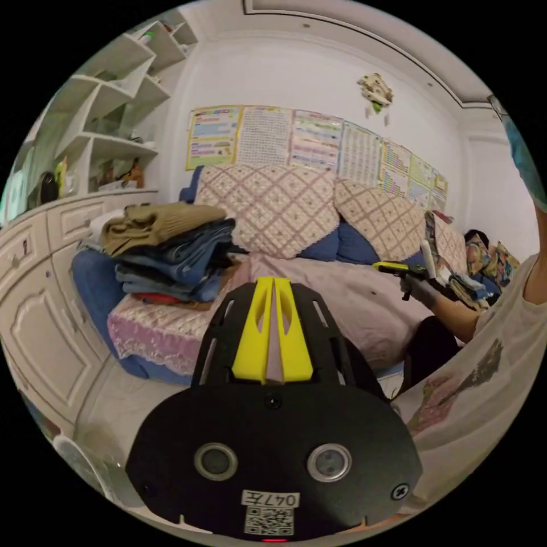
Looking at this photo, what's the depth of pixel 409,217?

1.60 metres

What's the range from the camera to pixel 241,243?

1.43 metres

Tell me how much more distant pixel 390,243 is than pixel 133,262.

1.05 metres

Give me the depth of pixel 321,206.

1.50 metres

